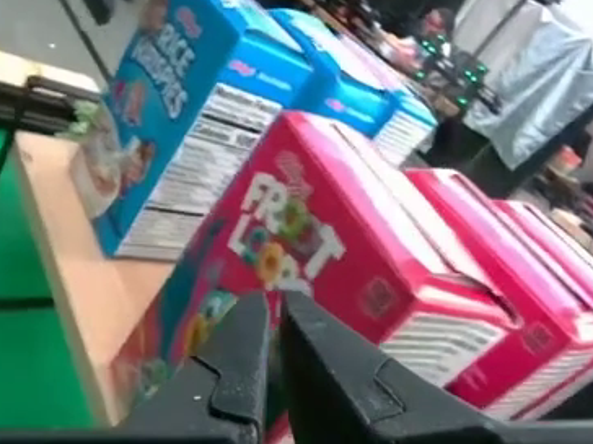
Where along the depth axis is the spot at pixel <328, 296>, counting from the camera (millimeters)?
126 mm
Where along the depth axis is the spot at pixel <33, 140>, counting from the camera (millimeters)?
275 mm
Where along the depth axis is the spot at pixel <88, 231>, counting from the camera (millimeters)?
247 mm
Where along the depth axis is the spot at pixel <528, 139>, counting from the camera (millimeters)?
4196 mm
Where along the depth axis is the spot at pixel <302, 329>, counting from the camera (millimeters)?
86 mm
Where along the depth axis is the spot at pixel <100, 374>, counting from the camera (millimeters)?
191 mm
